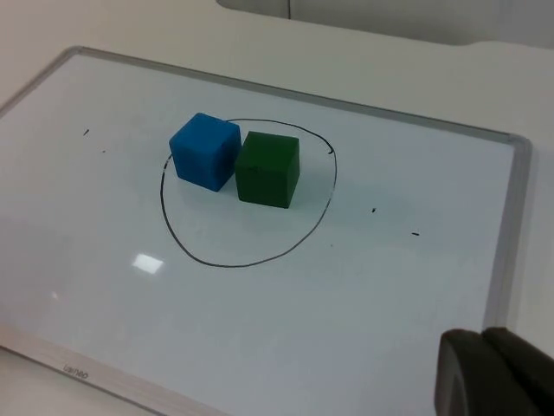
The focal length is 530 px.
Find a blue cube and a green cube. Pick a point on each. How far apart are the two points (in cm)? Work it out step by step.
Blue cube: pixel (204, 147), depth: about 48.7 cm
Green cube: pixel (268, 160), depth: about 47.0 cm
Gap in the image plane: about 6.1 cm
Depth gap = 48.7 - 47.0 = 1.7 cm
Straight-line distance = sqrt(gap in the image plane^2 + depth gap^2) = sqrt(6.1^2 + 1.7^2) = 6.3 cm
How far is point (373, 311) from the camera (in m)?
0.424
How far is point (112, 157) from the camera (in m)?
0.562
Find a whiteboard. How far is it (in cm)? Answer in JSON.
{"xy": [324, 329], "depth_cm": 41.5}
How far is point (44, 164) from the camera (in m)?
0.560
